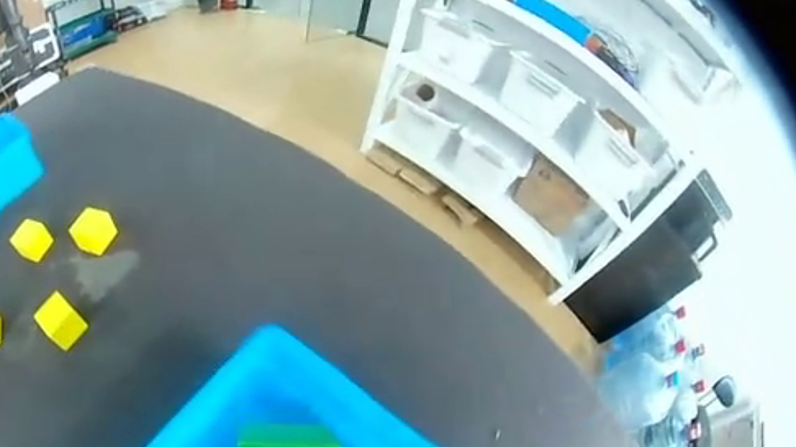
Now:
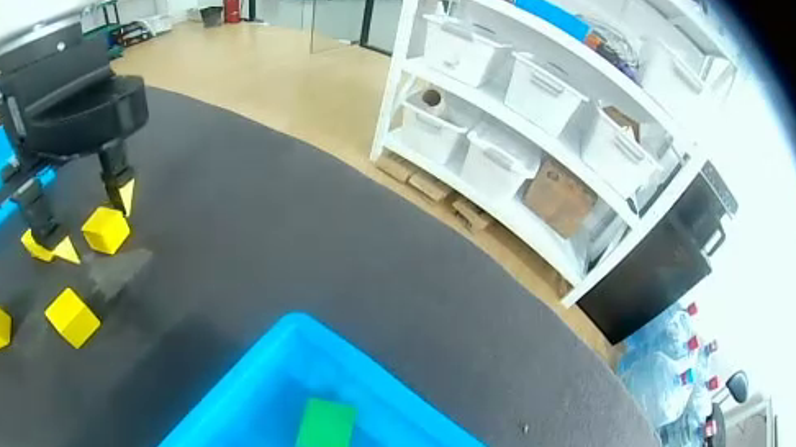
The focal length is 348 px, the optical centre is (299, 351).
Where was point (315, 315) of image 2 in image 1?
[290, 328]
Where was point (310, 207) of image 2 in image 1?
[292, 211]
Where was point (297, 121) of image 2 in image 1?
[289, 112]
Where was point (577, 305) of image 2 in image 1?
[564, 303]
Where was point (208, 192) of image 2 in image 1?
[193, 195]
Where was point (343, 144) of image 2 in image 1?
[332, 138]
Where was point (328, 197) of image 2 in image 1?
[311, 201]
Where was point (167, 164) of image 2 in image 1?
[154, 164]
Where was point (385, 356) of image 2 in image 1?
[360, 363]
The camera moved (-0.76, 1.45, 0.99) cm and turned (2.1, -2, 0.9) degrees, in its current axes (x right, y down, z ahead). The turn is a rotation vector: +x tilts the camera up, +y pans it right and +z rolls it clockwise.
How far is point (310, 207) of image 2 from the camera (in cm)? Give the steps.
Same point in image 1: (292, 211)
Lens distortion: too large to triangulate
Depth ≈ 30.5 cm
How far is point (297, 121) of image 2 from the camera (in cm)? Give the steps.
Same point in image 1: (289, 112)
Lens distortion: too large to triangulate
Depth ≈ 151.5 cm
